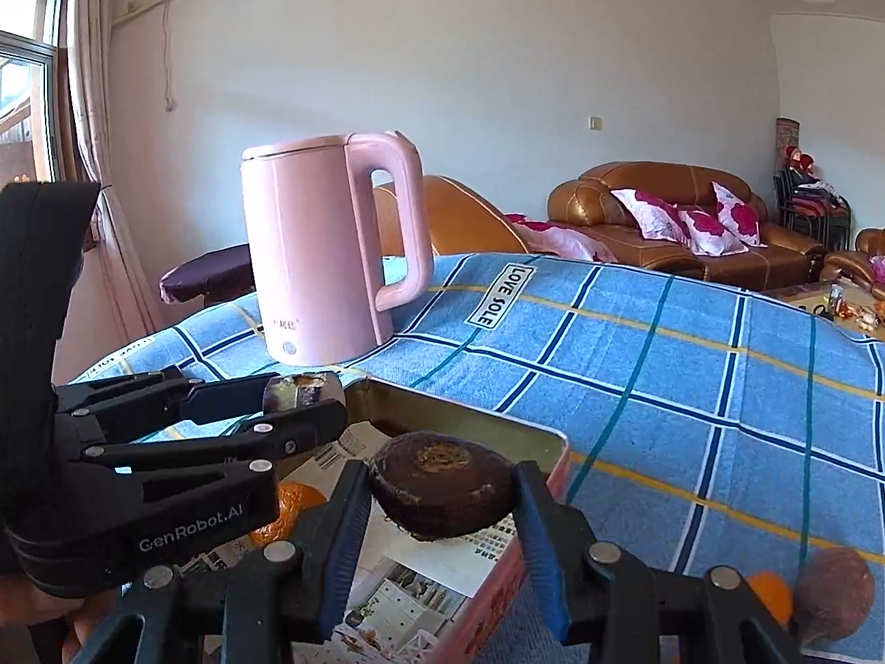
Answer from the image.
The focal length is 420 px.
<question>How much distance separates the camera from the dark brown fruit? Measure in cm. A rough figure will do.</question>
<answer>11 centimeters</answer>
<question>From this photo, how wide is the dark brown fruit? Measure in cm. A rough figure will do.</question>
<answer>4 centimeters</answer>
